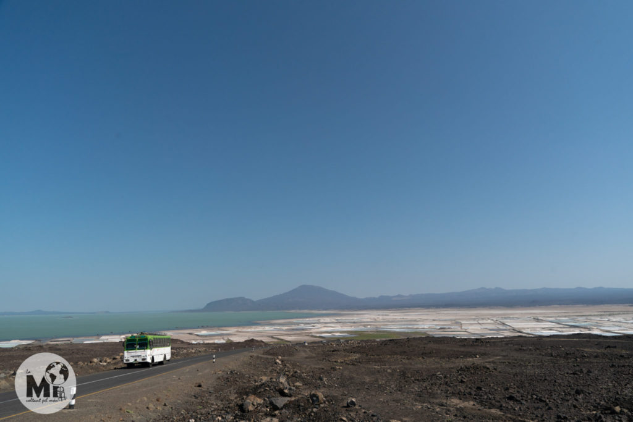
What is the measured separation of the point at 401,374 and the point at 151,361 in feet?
95.2

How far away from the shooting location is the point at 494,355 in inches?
1975

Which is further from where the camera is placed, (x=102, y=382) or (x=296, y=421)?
(x=102, y=382)

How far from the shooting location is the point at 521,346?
192ft

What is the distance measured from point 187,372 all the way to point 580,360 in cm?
4491

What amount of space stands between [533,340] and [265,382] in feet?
188

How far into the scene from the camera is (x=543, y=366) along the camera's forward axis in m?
40.2

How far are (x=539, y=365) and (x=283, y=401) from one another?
1295 inches

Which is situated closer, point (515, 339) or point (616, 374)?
point (616, 374)

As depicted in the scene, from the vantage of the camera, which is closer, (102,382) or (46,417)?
(46,417)

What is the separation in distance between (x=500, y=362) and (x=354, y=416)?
97.8ft

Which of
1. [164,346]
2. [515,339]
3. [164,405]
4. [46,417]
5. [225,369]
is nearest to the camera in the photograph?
[46,417]

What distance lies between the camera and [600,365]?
129 feet

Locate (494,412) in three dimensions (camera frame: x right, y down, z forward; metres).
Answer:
(11.45, 12.94, 23.28)

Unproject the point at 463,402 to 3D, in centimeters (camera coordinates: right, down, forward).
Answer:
(1062, 1387, 2623)

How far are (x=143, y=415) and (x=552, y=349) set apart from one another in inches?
2197

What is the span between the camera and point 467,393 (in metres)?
28.9

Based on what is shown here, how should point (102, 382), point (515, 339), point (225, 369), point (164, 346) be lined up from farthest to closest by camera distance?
point (515, 339), point (164, 346), point (225, 369), point (102, 382)

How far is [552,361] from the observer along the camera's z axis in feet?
144

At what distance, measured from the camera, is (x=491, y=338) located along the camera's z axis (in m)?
75.2

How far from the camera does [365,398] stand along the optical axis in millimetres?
28297

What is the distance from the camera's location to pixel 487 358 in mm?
48438

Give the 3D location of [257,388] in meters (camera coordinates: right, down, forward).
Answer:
(-4.68, 14.12, 28.75)
